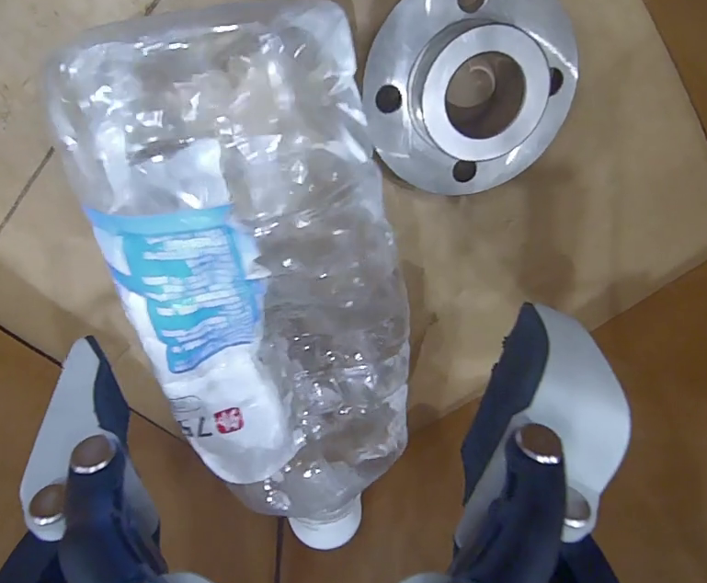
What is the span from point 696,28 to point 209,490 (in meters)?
0.231

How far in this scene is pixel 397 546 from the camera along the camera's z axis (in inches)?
6.68

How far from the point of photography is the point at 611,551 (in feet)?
0.400

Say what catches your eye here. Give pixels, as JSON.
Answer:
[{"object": "crushed clear plastic bottle", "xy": [302, 328]}, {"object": "blue-and-white printed label", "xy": [180, 290]}]

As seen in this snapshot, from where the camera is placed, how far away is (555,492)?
0.244 ft

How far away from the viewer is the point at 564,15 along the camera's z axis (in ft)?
0.372

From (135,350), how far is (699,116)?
0.683ft

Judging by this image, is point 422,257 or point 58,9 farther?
point 422,257

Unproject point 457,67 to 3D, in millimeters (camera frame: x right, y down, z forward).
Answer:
(26, -56, 114)

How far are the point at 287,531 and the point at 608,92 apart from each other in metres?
0.218

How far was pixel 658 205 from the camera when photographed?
14.9 centimetres

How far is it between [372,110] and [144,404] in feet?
0.501

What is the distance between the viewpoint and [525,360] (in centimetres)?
9.6

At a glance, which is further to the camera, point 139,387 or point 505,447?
point 139,387

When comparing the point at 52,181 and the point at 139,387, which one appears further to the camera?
the point at 139,387

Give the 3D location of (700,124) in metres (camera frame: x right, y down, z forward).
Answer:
(0.104, -0.050, 0.135)

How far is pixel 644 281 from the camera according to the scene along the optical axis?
164mm

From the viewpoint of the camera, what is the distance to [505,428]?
0.088 meters
